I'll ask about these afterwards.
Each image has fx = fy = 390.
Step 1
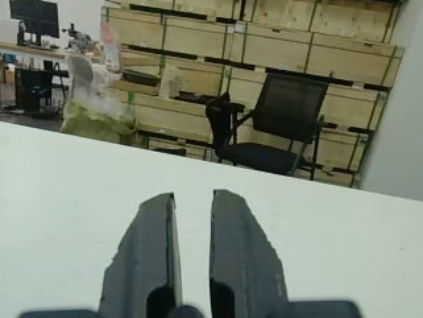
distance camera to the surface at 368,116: 9.6 feet
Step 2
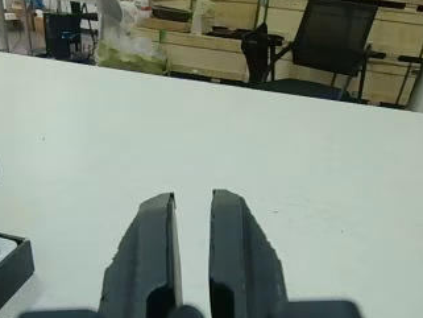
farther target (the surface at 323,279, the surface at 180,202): the surface at 180,202
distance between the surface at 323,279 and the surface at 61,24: 12.8 feet
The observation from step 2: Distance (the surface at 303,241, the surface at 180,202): 0.3 feet
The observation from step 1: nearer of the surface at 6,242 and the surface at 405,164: the surface at 6,242
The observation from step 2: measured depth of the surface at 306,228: 0.9 feet
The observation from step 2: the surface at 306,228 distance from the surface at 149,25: 10.0 feet
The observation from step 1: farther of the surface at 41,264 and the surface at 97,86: the surface at 97,86
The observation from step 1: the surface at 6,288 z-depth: 0.9 feet
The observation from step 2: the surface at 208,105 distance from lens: 1.9 feet
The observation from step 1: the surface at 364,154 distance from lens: 9.6 feet
